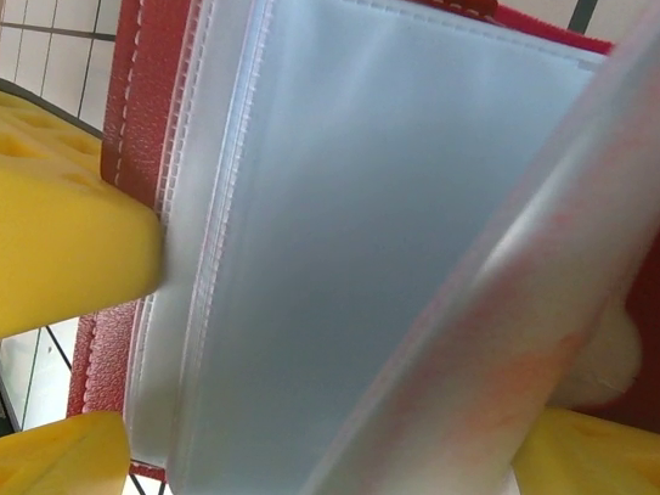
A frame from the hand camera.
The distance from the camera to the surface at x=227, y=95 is 7.3 centimeters.
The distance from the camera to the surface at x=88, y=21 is 31.3 centimeters.
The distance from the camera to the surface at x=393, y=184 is 7.4 centimeters.
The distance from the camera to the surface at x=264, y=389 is 8.2 centimeters.
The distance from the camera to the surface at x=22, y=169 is 7.0 centimeters.
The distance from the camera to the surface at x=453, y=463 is 7.7 centimeters.
